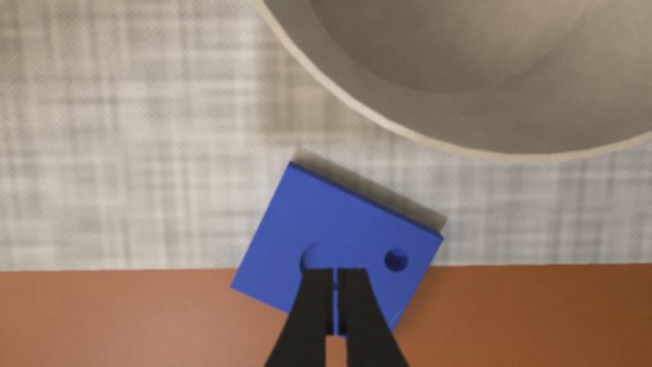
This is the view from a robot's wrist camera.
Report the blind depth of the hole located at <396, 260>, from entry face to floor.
Roughly 0.006 metres.

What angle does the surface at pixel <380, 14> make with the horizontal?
Roughly 0°.

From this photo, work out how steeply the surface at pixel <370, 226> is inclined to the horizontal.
Roughly 0°.

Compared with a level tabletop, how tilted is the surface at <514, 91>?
Roughly 73°.

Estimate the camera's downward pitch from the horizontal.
Roughly 80°.

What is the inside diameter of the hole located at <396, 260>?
Roughly 0.009 metres.

